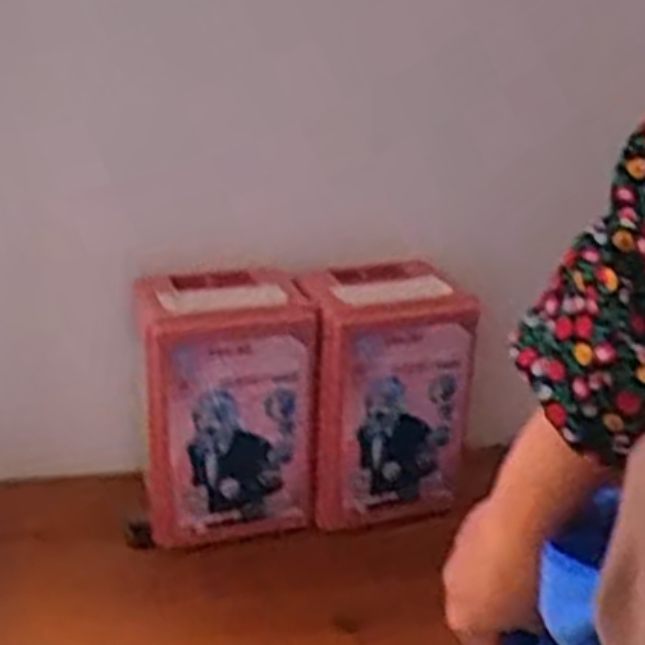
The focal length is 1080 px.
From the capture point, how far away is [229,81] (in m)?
0.594

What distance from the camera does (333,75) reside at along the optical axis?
626 mm

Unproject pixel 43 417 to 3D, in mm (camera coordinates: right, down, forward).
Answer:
(-255, 88, 1017)

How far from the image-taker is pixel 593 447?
43.6 centimetres

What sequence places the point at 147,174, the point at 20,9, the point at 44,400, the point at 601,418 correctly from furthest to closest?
the point at 44,400, the point at 147,174, the point at 20,9, the point at 601,418

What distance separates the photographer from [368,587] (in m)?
0.916

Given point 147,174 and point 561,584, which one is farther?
point 147,174

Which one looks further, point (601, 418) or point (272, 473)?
point (272, 473)

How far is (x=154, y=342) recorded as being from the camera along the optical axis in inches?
33.39

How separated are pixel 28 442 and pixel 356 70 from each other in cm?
55.9

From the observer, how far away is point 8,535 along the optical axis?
975 millimetres

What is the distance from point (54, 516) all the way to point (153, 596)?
0.166 m

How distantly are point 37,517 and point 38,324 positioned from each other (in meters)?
0.198

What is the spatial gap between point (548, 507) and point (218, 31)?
0.267 m

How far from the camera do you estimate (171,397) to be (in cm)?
87.8

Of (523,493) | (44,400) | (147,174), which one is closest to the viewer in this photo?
(523,493)

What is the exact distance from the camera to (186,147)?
2.212 ft

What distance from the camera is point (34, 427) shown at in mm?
1024

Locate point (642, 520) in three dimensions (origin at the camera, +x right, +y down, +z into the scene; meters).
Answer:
(0.106, 0.066, 0.349)

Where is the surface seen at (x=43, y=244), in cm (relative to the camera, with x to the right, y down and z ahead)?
(-20.6, -5.6, 83.5)

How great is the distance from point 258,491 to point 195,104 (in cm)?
41.9

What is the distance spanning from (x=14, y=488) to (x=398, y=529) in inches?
14.50
